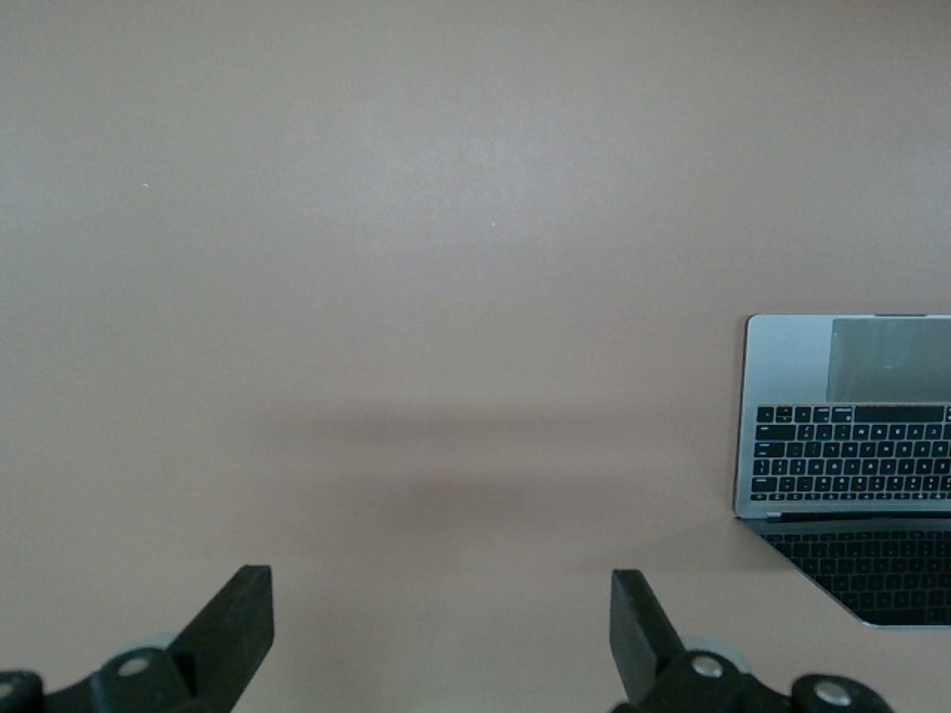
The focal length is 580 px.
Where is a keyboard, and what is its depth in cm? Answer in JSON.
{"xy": [820, 452], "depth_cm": 58.2}
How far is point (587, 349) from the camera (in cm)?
56.8
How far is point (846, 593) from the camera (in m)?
0.442
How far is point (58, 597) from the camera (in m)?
0.594
